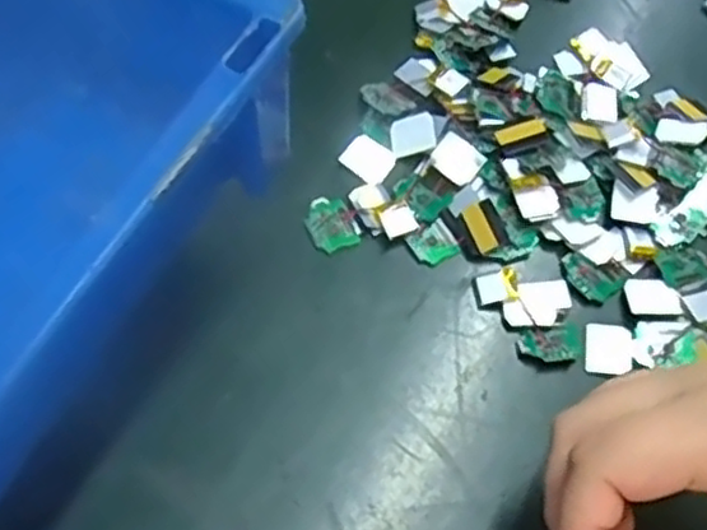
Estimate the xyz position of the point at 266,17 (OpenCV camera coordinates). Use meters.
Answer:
(-0.026, -0.074, 0.252)

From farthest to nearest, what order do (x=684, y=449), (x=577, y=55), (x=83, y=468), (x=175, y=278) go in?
1. (x=577, y=55)
2. (x=175, y=278)
3. (x=83, y=468)
4. (x=684, y=449)

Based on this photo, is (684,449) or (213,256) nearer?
(684,449)

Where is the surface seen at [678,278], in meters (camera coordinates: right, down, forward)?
(0.141, 0.006, 0.362)

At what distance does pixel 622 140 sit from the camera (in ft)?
1.260

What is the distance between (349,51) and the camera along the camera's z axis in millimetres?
420

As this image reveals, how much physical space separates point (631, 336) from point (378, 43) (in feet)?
0.618

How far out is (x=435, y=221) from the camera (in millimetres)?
368

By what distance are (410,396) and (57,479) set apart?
0.139 metres

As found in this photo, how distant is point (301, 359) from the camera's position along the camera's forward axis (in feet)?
1.114

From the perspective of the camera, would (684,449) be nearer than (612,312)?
Yes

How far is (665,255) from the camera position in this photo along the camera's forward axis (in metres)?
0.368

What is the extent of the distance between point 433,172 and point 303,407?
122 mm

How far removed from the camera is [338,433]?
0.328 metres

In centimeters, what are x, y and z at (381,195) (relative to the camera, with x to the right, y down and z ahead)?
(1.3, -3.1, 37.8)

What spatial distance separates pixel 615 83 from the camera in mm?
406

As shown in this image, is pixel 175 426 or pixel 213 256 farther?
pixel 213 256

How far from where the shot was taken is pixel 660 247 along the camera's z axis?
0.369m

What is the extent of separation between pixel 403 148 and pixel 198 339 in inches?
5.02

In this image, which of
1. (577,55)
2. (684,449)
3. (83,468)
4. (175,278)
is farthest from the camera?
(577,55)

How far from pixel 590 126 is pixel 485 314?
0.107 m

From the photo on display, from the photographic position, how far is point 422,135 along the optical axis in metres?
0.381

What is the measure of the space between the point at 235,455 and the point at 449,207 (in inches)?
5.57
